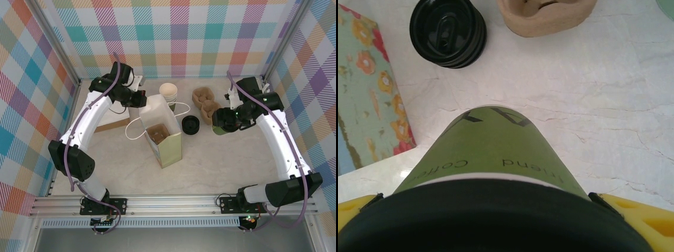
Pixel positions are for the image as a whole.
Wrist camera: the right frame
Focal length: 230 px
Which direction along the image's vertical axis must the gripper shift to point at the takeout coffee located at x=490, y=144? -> Up
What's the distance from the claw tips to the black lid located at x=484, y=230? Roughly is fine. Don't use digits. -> Four centimetres
